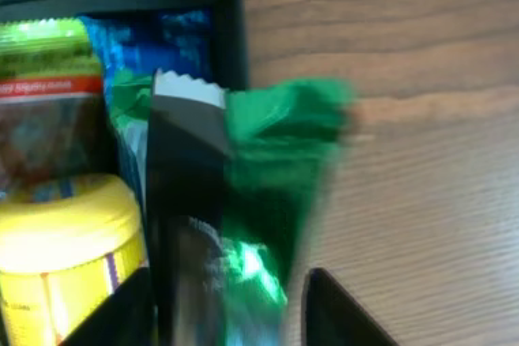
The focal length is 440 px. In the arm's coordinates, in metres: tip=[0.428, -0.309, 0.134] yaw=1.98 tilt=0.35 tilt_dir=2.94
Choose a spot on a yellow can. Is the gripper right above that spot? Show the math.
Yellow can: pixel (57, 233)
Spot straight below the gripper: (220, 286)
Error right in the picture ≈ -0.044 m
Error up in the picture ≈ -0.011 m (measured parallel to the ground, though from here the point appears above the landing spot)
Picture right, in the arm's axes = (cos(yaw), sin(yaw)) = (cos(1.98), sin(1.98)) = (-0.398, 0.917)
Picture up, in the arm's axes = (-sin(yaw), cos(yaw)) = (-0.917, -0.398)
Move = error right × picture right + error up × picture up = -0.044 × (-0.398, 0.917) + (-0.011) × (-0.917, -0.398) = (0.028, -0.036) m
Goal = tip + move = (0.428, -0.309) + (0.028, -0.036) = (0.456, -0.345) m
Distance to move = √(0.028² + (-0.036)²) = 0.046 m
Lined up (within 0.02 m)? 0.046 ≥ 0.02, so no
